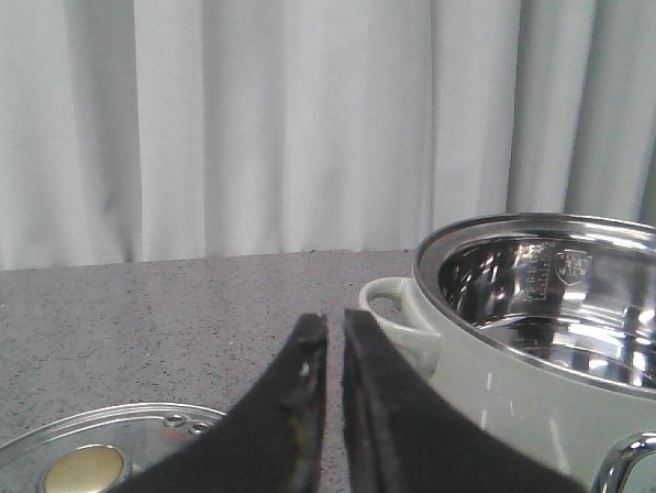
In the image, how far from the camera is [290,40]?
631 millimetres

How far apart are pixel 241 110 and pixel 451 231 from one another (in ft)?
1.112

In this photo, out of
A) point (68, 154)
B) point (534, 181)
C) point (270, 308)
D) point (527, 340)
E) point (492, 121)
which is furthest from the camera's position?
point (534, 181)

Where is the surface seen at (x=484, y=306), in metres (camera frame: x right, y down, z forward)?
(0.123, 0.047, 0.430)

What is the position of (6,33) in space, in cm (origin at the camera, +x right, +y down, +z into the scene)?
(-34.0, -22.5, 57.2)

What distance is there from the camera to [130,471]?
0.976 ft

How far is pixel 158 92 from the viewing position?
24.12 inches

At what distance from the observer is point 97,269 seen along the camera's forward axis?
0.668m

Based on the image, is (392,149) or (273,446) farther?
(392,149)

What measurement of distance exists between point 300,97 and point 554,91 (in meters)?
0.333

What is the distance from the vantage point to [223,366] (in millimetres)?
489

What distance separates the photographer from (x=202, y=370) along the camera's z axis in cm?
48.4

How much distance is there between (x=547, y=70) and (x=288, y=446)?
2.429 feet

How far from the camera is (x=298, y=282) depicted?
2.100ft

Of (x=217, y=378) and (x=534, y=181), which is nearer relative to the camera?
(x=217, y=378)

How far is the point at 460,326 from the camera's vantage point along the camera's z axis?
293mm

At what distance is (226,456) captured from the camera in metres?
0.062

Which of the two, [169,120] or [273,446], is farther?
[169,120]

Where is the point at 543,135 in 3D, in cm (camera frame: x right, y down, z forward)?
(29.1, -15.0, 72.8)

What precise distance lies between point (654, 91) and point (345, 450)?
0.635 m

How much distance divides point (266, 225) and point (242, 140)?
4.57 inches

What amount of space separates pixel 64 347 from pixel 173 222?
0.214 metres

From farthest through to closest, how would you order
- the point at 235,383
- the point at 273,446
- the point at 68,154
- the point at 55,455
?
1. the point at 68,154
2. the point at 235,383
3. the point at 55,455
4. the point at 273,446
